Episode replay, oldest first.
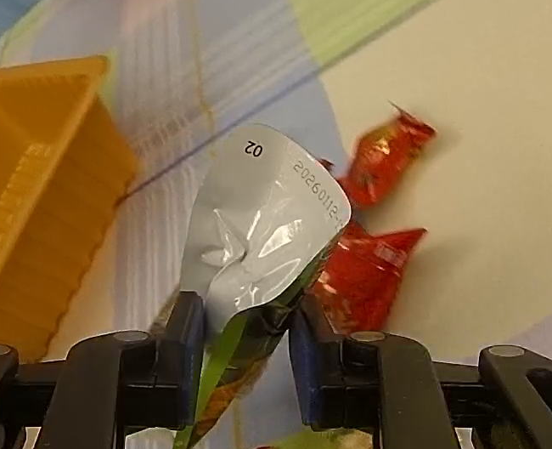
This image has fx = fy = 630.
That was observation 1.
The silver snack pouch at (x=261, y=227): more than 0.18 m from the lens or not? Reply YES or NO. NO
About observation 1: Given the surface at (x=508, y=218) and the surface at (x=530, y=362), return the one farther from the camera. surface at (x=508, y=218)
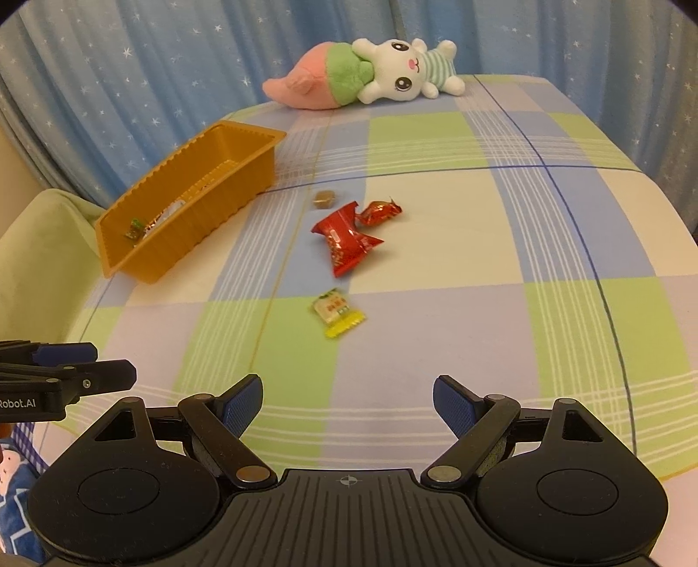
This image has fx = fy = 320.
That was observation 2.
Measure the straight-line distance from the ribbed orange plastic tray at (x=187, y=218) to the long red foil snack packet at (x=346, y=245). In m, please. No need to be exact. 0.19
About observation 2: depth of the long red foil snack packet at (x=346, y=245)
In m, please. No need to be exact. 0.27
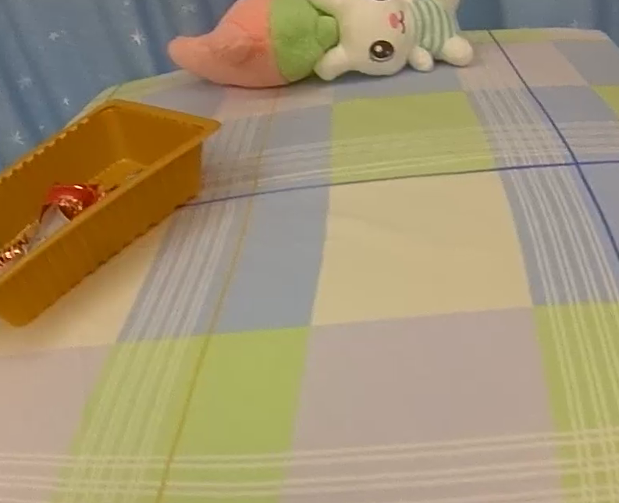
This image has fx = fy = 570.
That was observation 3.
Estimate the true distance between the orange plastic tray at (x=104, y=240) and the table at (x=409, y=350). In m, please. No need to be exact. 0.28
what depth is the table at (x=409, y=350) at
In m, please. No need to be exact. 0.35
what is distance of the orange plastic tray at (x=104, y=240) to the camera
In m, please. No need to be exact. 0.48
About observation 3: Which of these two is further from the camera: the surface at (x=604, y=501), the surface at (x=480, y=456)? surface at (x=480, y=456)
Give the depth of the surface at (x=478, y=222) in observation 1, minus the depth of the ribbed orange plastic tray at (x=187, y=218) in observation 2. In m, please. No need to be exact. -0.11
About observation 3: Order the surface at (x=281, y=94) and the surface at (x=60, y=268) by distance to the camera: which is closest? surface at (x=60, y=268)
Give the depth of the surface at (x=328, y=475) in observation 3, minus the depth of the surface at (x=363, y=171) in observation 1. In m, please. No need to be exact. 0.04
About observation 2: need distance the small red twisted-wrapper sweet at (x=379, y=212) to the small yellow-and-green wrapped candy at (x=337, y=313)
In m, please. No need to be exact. 0.11
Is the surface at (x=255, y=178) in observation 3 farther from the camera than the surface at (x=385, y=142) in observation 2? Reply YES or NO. YES
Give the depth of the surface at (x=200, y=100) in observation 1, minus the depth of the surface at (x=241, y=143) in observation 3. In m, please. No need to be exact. -0.25
